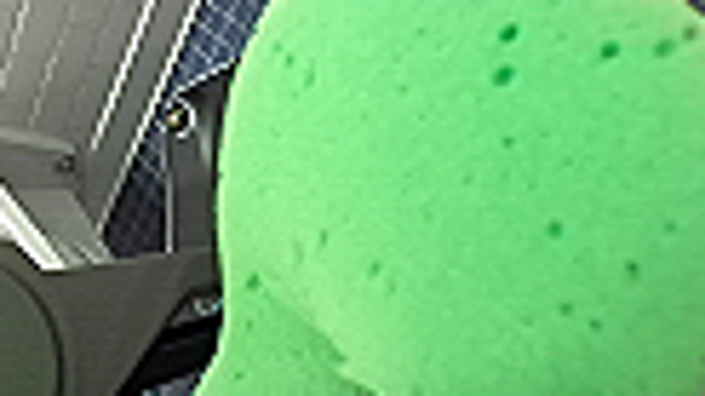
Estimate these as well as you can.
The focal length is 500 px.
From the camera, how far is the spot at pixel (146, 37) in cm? 120.5
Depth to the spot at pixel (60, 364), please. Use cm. 21.7
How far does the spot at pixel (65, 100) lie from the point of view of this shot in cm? 117.9
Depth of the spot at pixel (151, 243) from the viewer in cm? 123.2
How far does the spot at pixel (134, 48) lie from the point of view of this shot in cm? 123.0
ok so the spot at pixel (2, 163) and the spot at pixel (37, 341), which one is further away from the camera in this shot spot at pixel (2, 163)
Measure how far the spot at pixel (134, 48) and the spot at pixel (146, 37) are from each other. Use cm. 5.1
